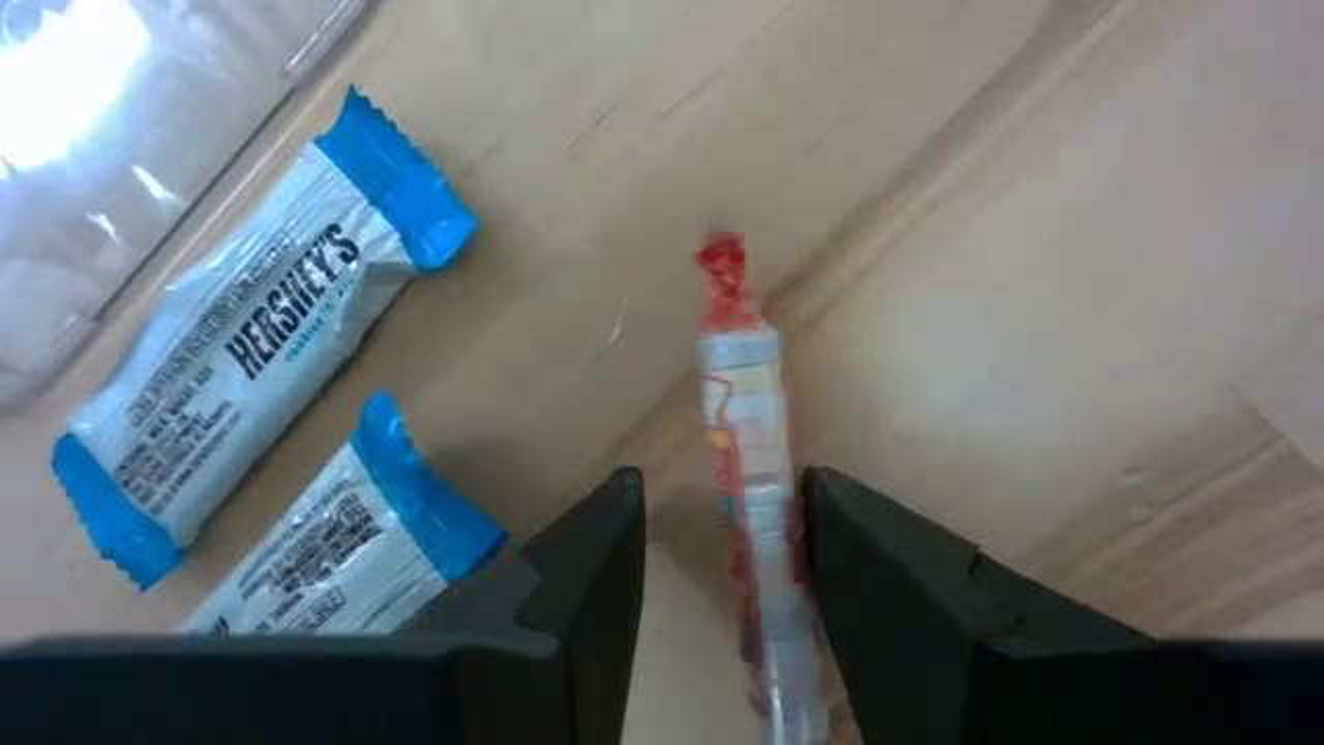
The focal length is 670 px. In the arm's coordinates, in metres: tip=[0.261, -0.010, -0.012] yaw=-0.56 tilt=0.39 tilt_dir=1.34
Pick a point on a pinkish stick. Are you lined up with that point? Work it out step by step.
Pinkish stick: at (747, 466)
Spot straight below the gripper: (729, 495)
Gap right in the picture ≈ 0.003 m
Gap up in the picture ≈ 0.007 m
Picture right, in the arm's axes = (cos(yaw), sin(yaw)) = (cos(-0.56), sin(-0.56)) = (0.847, -0.531)
Picture up, in the arm's axes = (-sin(yaw), cos(yaw)) = (0.531, 0.847)
Move = gap right * picture right + gap up * picture up = 0.003 * (0.847, -0.531) + 0.007 * (0.531, 0.847) = (0.006, 0.004) m
Goal = tip + move = (0.261, -0.010) + (0.006, 0.004) = (0.267, -0.006) m
Length of the move = sqrt(0.006^2 + 0.004^2) = 0.007 m
Lined up (within 0.02 m)? 0.007 < 0.02, so yes
